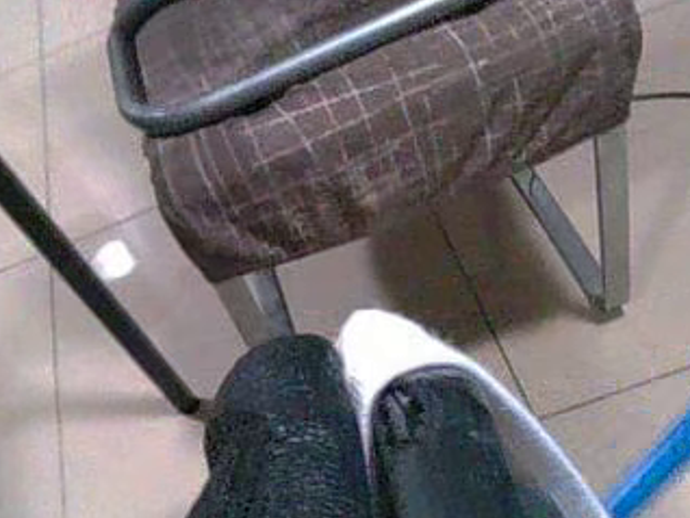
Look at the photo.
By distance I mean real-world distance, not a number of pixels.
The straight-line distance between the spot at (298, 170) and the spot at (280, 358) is 0.637 m.
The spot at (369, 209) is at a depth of 0.759 m.
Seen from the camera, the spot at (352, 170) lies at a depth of 0.728 m.
